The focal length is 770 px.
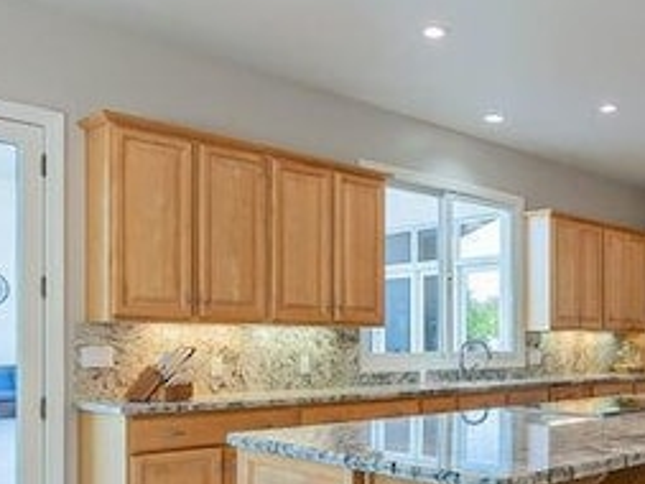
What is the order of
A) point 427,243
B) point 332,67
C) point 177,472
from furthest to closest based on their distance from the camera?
point 427,243 → point 332,67 → point 177,472

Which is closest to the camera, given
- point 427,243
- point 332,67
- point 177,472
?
point 177,472

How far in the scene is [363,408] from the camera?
4.85m

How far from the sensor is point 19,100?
454 cm

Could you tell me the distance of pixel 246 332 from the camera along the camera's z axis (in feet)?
16.9

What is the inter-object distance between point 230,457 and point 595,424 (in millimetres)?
2236

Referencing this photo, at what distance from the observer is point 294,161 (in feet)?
16.8

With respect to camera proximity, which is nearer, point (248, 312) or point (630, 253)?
point (248, 312)

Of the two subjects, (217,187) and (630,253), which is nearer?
(217,187)

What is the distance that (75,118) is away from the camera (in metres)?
4.69

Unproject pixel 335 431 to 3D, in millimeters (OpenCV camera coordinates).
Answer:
(48, 671, 2697)

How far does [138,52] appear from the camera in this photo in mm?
4958

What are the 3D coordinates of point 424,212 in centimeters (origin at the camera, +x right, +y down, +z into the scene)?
(87, -24, 649)

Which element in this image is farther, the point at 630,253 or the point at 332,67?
the point at 630,253

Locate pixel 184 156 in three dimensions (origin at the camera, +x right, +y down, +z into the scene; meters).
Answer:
(-0.72, -0.45, 4.68)

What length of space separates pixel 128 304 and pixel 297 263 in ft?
3.57

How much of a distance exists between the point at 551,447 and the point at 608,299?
213 inches

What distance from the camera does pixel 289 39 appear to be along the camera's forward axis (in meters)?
4.84

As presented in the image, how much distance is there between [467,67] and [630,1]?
4.29ft

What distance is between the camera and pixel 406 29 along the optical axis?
15.0 ft

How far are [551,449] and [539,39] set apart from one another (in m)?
3.11

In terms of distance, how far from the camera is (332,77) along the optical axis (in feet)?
17.8

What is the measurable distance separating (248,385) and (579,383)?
2963mm
